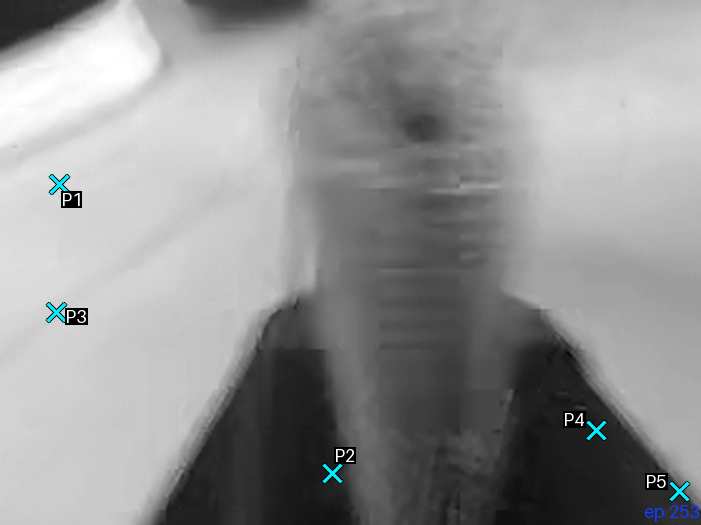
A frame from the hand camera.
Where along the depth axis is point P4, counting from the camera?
It's about 6.5 centimetres away.
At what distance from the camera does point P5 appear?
I'd estimate 6.4 centimetres.
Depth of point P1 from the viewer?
38.9 centimetres from the camera.
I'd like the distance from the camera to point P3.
I'd say 30.1 centimetres.
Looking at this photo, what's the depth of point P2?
Looks like 6.5 centimetres.
